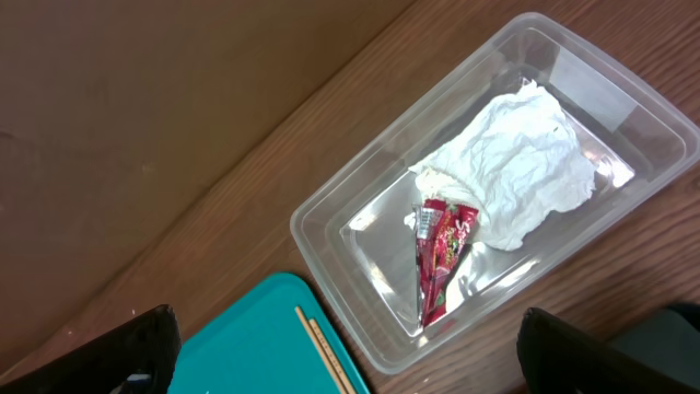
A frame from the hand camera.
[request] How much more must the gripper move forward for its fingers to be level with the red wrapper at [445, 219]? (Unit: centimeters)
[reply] around 25 cm
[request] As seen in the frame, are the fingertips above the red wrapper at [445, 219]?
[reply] no
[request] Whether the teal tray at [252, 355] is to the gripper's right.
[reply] no
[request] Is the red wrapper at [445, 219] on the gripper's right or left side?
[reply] right
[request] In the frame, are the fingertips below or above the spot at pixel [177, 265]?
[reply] below
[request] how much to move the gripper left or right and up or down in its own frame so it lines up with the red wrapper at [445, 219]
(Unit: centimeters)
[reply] 10 cm to the right, then 10 cm down
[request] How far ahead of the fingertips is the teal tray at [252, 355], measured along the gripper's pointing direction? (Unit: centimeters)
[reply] around 28 cm
